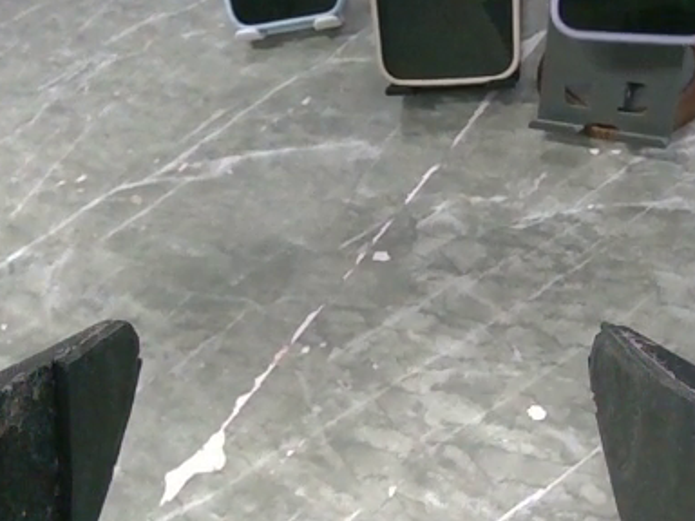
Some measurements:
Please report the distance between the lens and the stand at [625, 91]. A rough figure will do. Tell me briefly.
It's roughly 38 cm from the lens.
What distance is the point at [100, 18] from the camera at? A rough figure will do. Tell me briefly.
58 cm from the camera.
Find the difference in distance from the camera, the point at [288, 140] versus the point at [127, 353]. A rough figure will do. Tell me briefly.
Roughly 31 cm.
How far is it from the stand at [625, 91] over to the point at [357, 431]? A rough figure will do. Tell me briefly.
Around 21 cm, point to point.
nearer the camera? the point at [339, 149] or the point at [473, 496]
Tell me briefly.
Should be the point at [473, 496].
